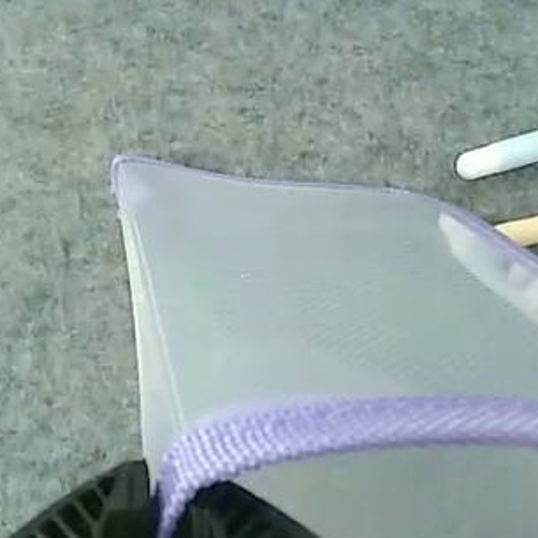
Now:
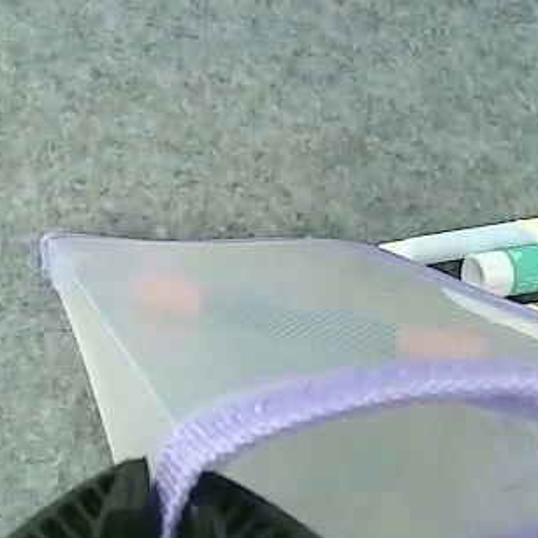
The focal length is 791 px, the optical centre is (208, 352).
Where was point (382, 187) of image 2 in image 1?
[454, 95]
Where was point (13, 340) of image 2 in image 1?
[101, 290]
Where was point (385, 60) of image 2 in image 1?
out of view
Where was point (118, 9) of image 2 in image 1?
out of view
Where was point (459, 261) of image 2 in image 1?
out of view
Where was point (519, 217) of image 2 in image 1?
out of view
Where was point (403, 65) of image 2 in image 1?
out of view
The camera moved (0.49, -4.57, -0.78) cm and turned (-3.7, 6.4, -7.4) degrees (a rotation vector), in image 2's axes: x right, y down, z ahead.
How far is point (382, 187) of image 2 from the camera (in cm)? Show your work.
Match in image 1: (454, 95)
Lens distortion: small
Without the rotation = (454, 95) rotated by (3.7, -6.4, 7.4) degrees = (398, 74)
Disparity in y = 74 − 187 = -113 px
Pixels from centre = 74 − 352 = -278 px
Depth = (focal length × move down − pixels from centre × move ahead) / disparity = (791 × (-4.57) − (-278) × (-0.78)) / (-113) = (-3614.87 − 216.84) / (-113) = -3831.71 / (-113) = 33.9 cm
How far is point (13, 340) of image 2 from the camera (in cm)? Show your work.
Match in image 1: (101, 290)
Lens distortion: small
Without the rotation = (101, 290) rotated by (3.7, -6.4, 7.4) degrees = (21, 217)
Disparity in y = 217 − 340 = -123 px
Pixels from centre = 217 − 352 = -135 px
Depth = (focal length × move down − pixels from centre × move ahead) / disparity = (791 × (-4.57) − (-135) × (-0.78)) / (-123) = (-3614.87 − 105.3) / (-123) = -3720.17 / (-123) = 30.2 cm
